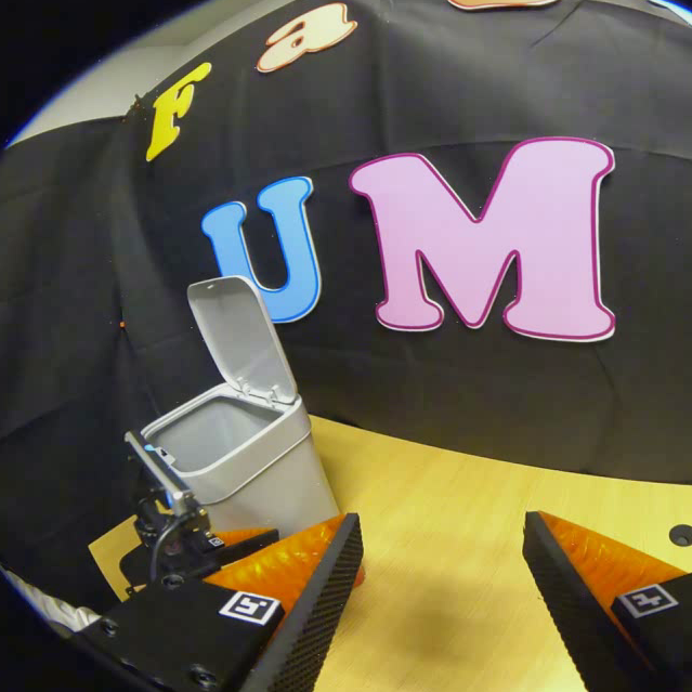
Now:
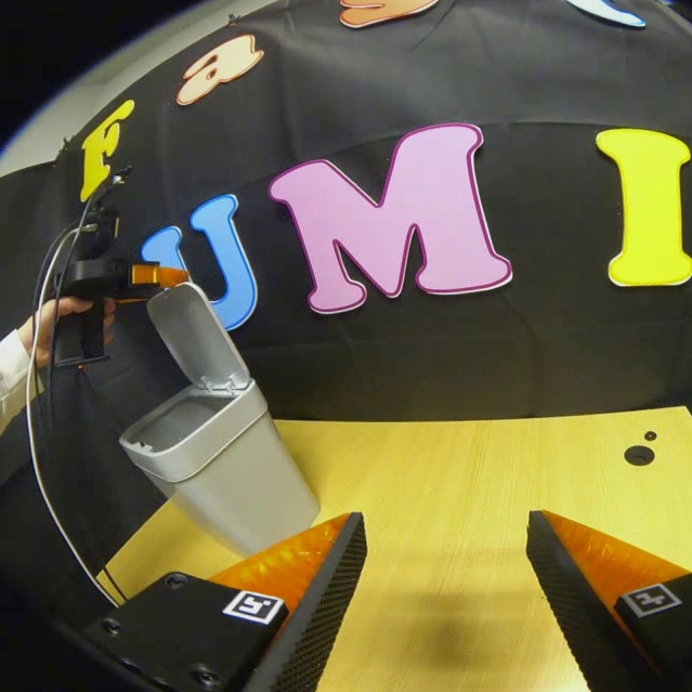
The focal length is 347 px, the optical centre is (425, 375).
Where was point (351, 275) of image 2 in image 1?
[430, 294]
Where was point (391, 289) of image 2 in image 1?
[473, 319]
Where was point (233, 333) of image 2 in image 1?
[285, 331]
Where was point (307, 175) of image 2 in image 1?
[396, 170]
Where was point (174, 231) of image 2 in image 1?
[238, 207]
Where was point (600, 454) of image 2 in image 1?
[646, 526]
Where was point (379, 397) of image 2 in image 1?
[432, 423]
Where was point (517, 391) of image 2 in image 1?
[580, 446]
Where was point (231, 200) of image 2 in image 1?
[305, 184]
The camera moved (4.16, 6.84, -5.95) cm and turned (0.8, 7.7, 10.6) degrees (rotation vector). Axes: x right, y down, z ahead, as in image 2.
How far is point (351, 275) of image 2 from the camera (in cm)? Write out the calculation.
Same point in image 1: (430, 294)
Lens distortion: too large to triangulate
Estimated depth ≈ 56.8 cm
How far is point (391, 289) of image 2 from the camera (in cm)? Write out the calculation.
Same point in image 1: (473, 319)
Lens distortion: too large to triangulate
Estimated depth ≈ 56.8 cm
